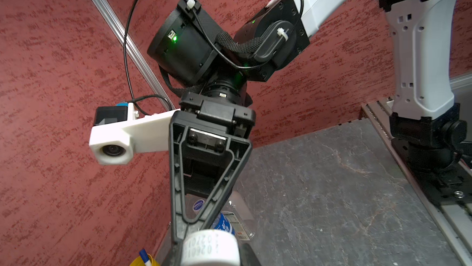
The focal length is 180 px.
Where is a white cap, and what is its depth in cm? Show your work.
Pixel: (211, 262)
Edge pixels: (181, 258), (239, 258)
Size in the image = 239 − 181 = 58 px
Physical size ≈ 2.5 cm
Distance = focal length × physical size ÷ size in the image = 180 × 2.5 ÷ 58 = 7.8 cm
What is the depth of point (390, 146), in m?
0.49
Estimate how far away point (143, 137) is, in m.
0.18
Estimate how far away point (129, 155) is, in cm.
17.5
